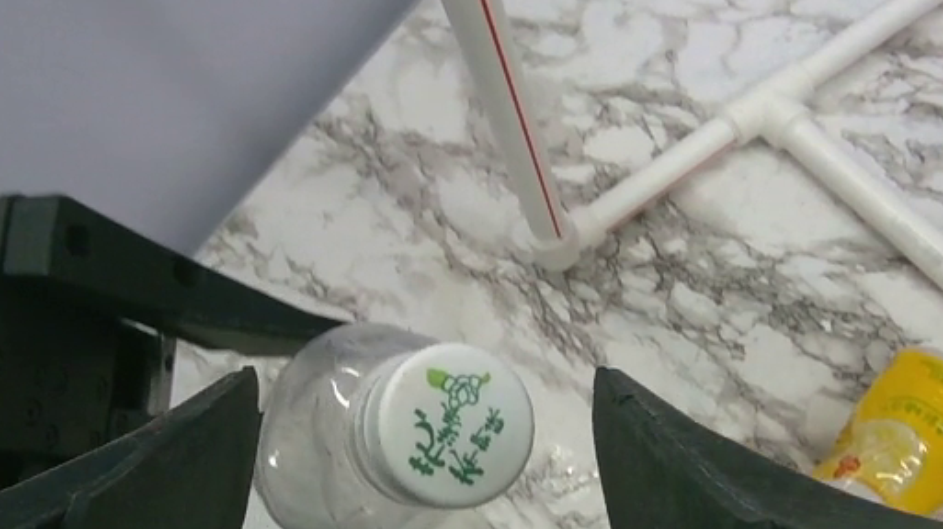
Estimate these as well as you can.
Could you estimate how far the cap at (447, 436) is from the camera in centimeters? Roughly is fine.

Depth: 12cm.

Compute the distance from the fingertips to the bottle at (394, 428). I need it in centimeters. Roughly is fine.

That's about 3cm.

